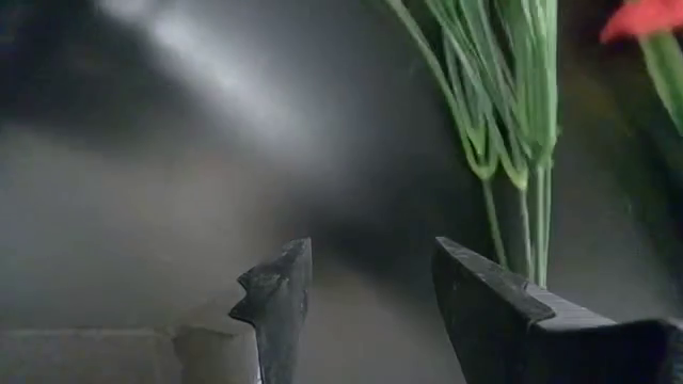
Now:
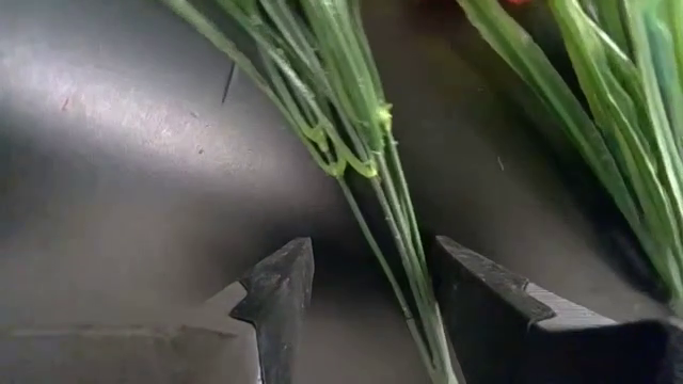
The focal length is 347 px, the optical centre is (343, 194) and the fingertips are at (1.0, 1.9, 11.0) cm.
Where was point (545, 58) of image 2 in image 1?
out of view
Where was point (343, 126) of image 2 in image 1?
[507, 135]
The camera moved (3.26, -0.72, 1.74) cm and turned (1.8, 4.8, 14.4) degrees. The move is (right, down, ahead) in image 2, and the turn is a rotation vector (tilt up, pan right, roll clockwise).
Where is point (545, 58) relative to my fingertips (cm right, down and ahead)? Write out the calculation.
In image 1: out of view, so can't triangulate
Estimated depth ≈ 9.2 cm
Right of the camera = (x - centre x) · depth / focal length = (545 - 343) · 9.2 / 347 = 5.4 cm
Down from the camera = (y - centre y) · depth / focal length = (58 - 194) · 9.2 / 347 = -3.6 cm
From the fingertips = (right, down, depth) - fingertips = (5.4, -3.6, 9.2) - (1.0, 1.9, 11.0) = (4.4, -5.5, -1.8) cm
Is that point where the fingertips would close? no
